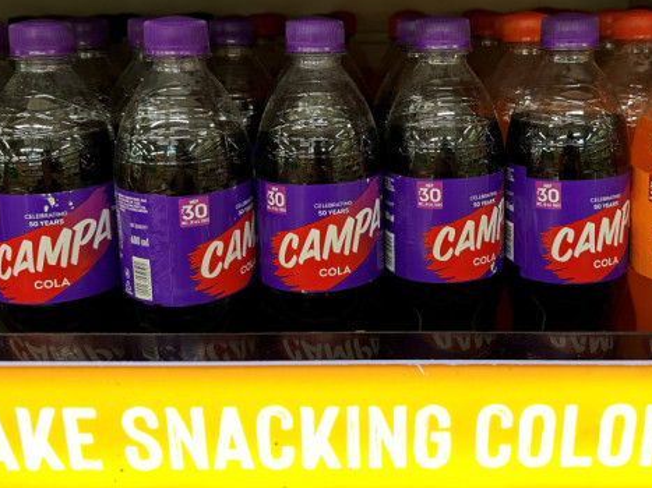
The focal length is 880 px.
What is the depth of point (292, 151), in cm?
44.6
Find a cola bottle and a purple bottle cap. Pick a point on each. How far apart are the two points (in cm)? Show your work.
Cola bottle: pixel (570, 187), depth ~ 43.6 cm
Purple bottle cap: pixel (176, 36), depth ~ 41.5 cm
Gap across the image ~ 20.2 cm
Depth gap = 43.6 - 41.5 = 2.1 cm
Total distance = sqrt(gap across the image**2 + depth gap**2) = sqrt(20.2**2 + 2.1**2) = 20.3 cm
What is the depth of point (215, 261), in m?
0.421
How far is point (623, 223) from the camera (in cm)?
44.8
